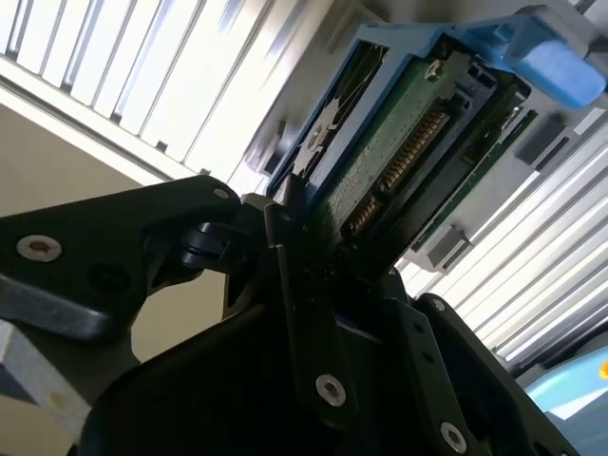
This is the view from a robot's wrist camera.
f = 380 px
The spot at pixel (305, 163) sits 16.4 cm from the camera.
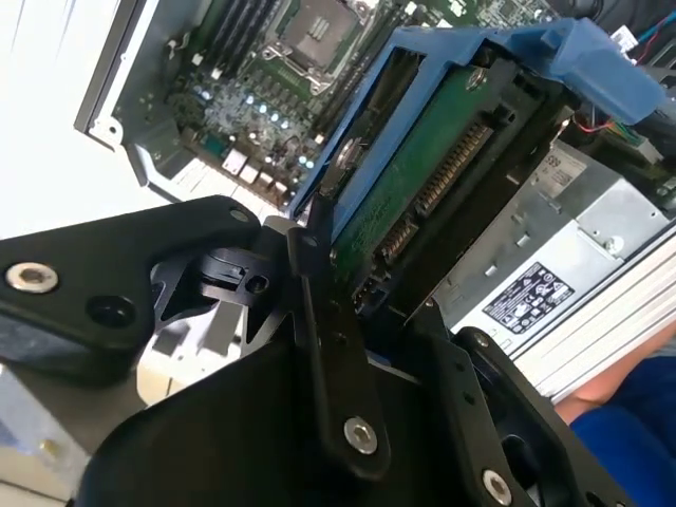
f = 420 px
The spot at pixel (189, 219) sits 9.6 cm from the camera.
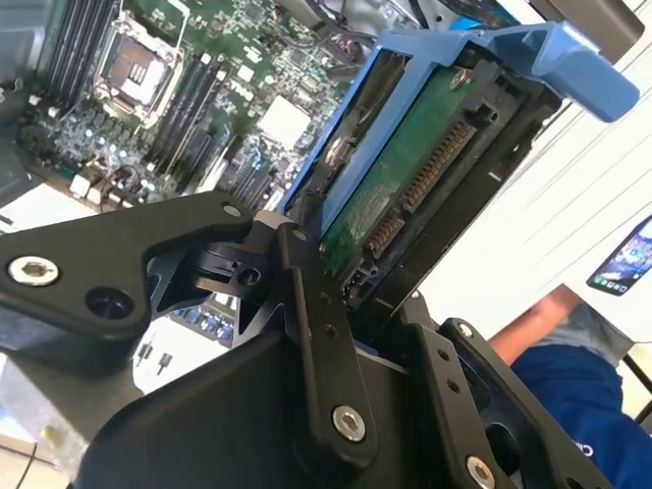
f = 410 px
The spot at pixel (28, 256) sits 6.6 cm from the camera.
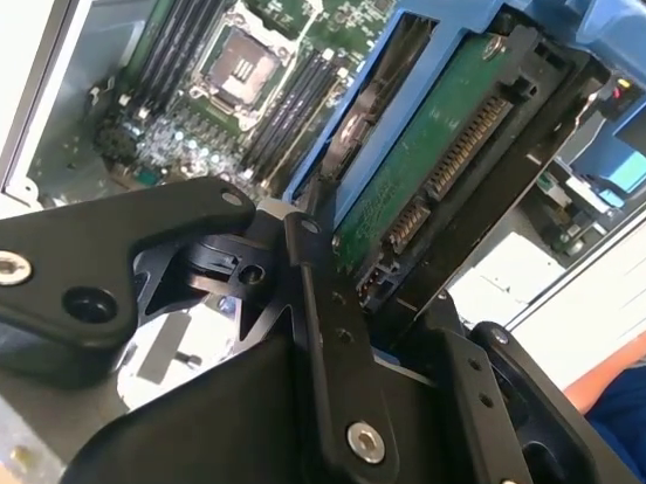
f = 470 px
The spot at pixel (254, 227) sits 11.3 cm from the camera.
